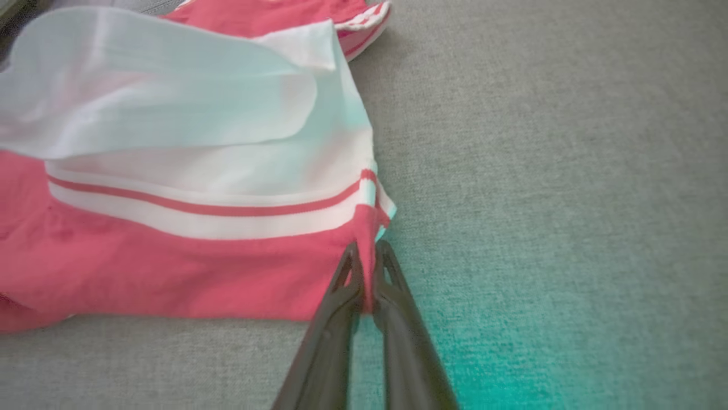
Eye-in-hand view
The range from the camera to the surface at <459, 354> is 3.8 inches.
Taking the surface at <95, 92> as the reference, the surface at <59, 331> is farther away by 1.1 inches.
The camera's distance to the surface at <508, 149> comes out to 4.7 inches.
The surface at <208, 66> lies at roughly 3.9 inches from the camera.
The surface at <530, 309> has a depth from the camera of 3.8 inches.
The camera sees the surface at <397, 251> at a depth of 4.4 inches.
